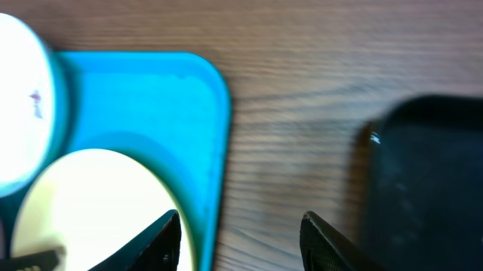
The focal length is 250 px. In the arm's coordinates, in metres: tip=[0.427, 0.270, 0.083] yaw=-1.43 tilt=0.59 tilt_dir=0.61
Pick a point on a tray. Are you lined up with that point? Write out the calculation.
Tray: pixel (421, 235)
Going straight down, the gripper lands at: (274, 192)
Gap right in the image ≈ 0.091 m
Gap up in the image ≈ -0.022 m
Image right, in the arm's axes = (cos(yaw), sin(yaw)) = (cos(-1.43), sin(-1.43)) = (0.140, -0.990)
Image up, in the arm's axes = (-sin(yaw), cos(yaw)) = (0.990, 0.140)
Move = gap right × image right + gap up × image up = 0.091 × (0.140, -0.990) + (-0.022) × (0.990, 0.140) = (-0.009, -0.093) m
Goal = tip + move = (0.427, 0.270) + (-0.009, -0.093) = (0.418, 0.177) m
Length of the move = √((-0.009)² + (-0.093)²) = 0.093 m
Lined up (within 0.02 m)? 0.093 ≥ 0.02, so no
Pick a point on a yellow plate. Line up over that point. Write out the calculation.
Yellow plate: pixel (98, 198)
Going straight down, the gripper lands at: (274, 192)
Gap right in the image ≈ -0.156 m
Gap up in the image ≈ -0.013 m
Image right, in the arm's axes = (cos(yaw), sin(yaw)) = (cos(-1.43), sin(-1.43)) = (0.140, -0.990)
Image up, in the arm's axes = (-sin(yaw), cos(yaw)) = (0.990, 0.140)
Move = gap right × image right + gap up × image up = -0.156 × (0.140, -0.990) + (-0.013) × (0.990, 0.140) = (-0.035, 0.153) m
Goal = tip + move = (0.427, 0.270) + (-0.035, 0.153) = (0.392, 0.423) m
Length of the move = √((-0.035)² + 0.153²) = 0.157 m
Lined up before the move (within 0.02 m)? 0.157 ≥ 0.02, so no
